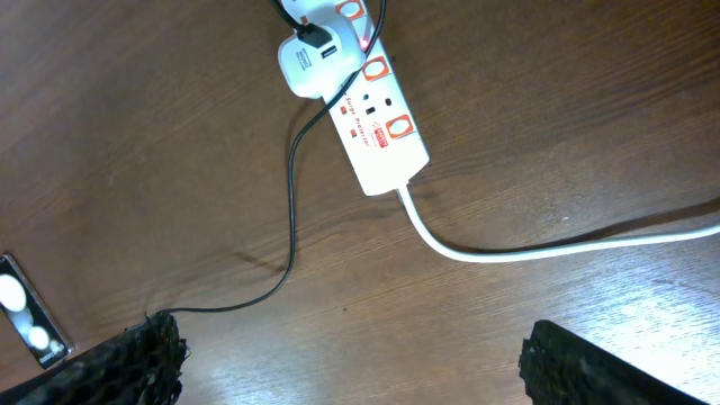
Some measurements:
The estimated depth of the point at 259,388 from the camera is 17 in.
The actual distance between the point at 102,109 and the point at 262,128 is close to 8 in.
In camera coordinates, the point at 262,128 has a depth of 15 in.
